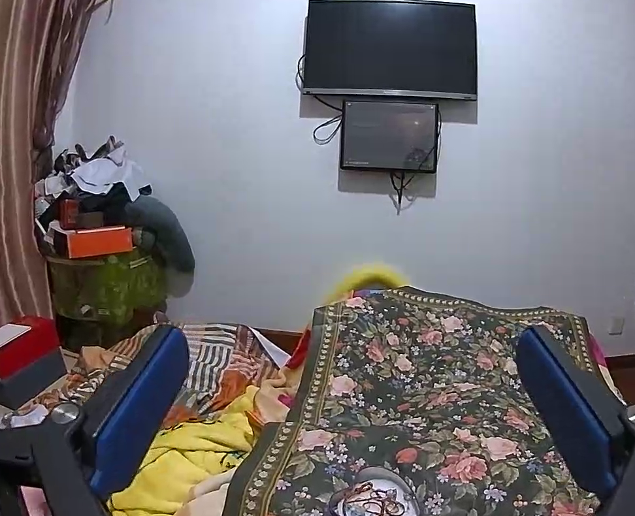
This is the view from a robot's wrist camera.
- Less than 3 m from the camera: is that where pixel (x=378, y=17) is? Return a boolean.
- true
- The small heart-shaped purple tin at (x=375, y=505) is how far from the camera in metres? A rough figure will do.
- 0.4 m
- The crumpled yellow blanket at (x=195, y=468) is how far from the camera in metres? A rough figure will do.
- 0.5 m
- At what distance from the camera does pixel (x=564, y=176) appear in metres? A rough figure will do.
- 1.5 m
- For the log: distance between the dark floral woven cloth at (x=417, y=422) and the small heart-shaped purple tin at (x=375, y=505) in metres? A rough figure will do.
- 0.2 m
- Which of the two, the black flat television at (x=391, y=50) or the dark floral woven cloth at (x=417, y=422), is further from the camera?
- the black flat television
